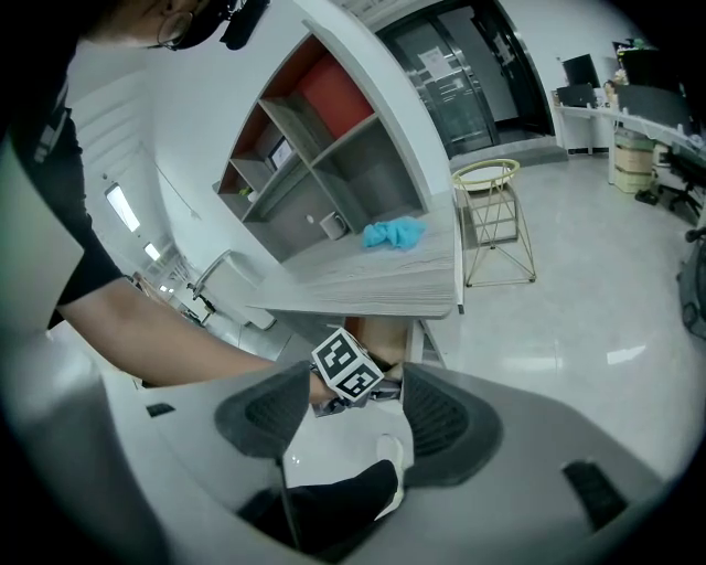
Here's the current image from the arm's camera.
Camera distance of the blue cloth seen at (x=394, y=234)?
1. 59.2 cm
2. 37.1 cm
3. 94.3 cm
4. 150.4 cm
2.
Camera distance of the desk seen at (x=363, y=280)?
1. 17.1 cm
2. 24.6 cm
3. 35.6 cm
3.
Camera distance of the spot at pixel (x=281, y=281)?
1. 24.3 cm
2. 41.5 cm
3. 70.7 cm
3.
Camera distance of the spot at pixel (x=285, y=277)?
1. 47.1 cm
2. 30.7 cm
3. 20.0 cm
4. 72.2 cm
4.
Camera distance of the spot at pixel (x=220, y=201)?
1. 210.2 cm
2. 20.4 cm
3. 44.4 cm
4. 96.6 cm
4.
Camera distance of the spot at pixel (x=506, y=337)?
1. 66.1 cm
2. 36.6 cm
1.
